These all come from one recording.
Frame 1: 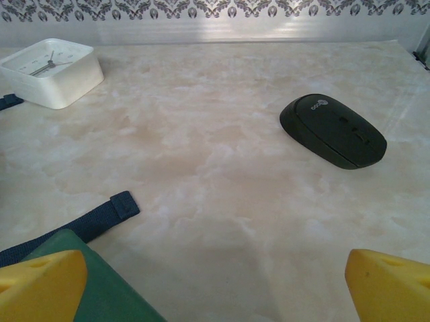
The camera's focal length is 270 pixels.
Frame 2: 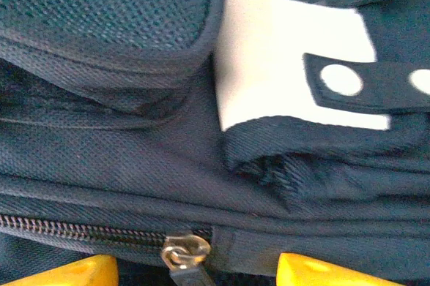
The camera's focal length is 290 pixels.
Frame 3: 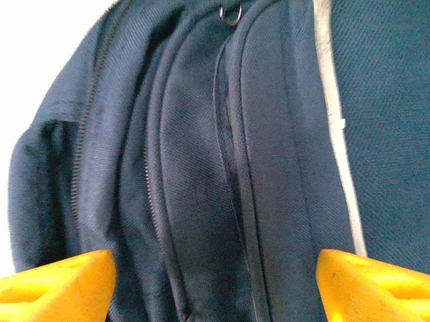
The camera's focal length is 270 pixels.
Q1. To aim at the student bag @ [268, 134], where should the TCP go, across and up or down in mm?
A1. right: 22 mm, then up: 36 mm

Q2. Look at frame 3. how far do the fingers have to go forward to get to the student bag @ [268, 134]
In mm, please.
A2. 34 mm

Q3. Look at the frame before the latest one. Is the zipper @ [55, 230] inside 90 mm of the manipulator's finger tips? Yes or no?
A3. yes

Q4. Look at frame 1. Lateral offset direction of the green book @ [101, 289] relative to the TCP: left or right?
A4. left

